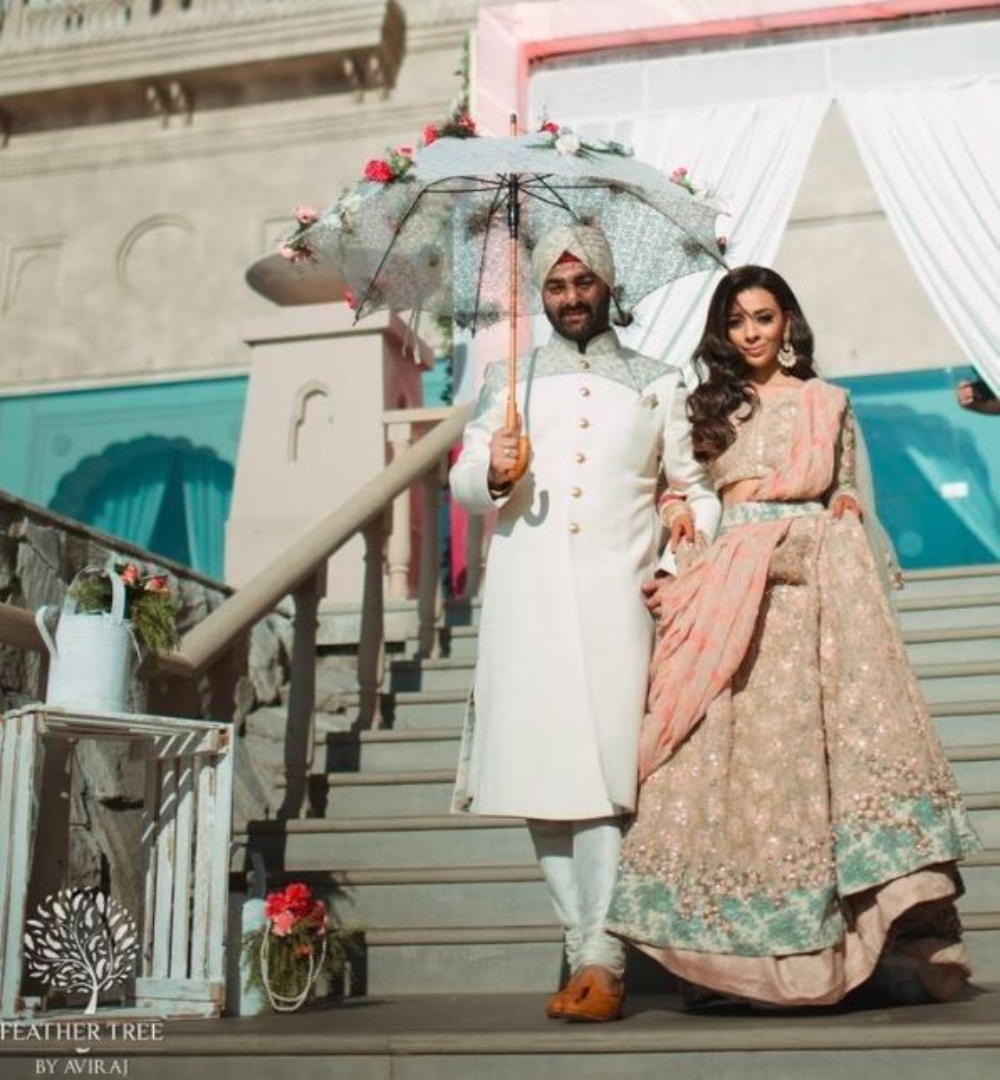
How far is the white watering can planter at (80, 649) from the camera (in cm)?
311.9
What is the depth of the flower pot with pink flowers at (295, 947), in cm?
331.6
